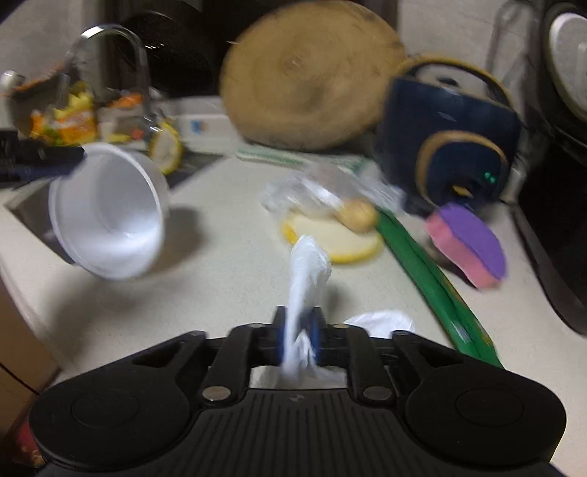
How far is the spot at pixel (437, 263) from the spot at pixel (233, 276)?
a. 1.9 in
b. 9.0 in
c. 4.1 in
b.
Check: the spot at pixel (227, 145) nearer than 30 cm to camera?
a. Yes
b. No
b.
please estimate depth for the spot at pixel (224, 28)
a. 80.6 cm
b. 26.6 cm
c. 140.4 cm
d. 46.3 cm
d.
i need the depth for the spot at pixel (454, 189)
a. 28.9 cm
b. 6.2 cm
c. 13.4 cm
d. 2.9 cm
a.
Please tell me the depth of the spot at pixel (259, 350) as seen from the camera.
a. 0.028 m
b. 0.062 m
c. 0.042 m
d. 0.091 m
d.
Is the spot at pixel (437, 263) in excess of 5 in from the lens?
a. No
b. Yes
b.
